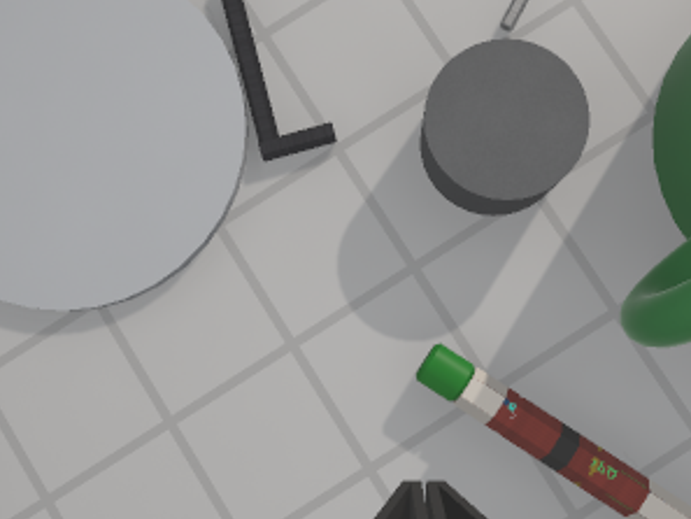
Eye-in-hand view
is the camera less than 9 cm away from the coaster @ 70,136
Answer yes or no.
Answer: No.
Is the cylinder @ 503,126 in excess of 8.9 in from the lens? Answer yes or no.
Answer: No.
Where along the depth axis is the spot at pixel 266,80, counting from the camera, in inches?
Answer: 7.4
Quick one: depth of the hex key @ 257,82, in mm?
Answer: 183
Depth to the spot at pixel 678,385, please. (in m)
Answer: 0.173
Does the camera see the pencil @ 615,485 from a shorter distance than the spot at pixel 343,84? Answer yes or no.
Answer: Yes.
